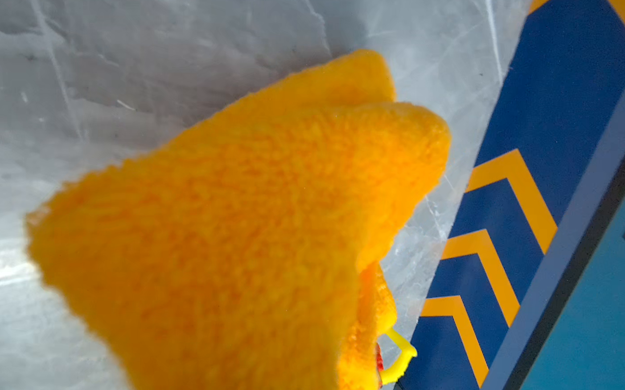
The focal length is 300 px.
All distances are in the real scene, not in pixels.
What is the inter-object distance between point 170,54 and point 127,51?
13 mm

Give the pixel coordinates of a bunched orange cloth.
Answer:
(225, 253)

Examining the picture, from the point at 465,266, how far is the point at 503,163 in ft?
0.382

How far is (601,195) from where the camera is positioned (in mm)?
275

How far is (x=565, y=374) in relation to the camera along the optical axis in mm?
320

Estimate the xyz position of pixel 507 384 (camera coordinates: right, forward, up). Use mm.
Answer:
(198, 362, -181)

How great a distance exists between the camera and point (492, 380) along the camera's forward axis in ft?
1.227

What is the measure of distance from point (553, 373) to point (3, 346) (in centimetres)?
41.4

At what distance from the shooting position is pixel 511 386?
36.0 cm

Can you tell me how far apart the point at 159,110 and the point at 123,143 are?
0.054 feet

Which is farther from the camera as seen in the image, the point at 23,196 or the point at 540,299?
the point at 540,299

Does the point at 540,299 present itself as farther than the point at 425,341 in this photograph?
No

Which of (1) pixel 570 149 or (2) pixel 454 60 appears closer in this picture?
(2) pixel 454 60

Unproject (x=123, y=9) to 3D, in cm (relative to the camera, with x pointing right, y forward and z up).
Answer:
(-5.8, 8.1, 5.3)

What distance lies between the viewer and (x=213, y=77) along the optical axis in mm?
106

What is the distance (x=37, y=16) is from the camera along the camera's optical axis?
70mm

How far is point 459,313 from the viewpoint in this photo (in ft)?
1.275

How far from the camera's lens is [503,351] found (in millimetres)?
359
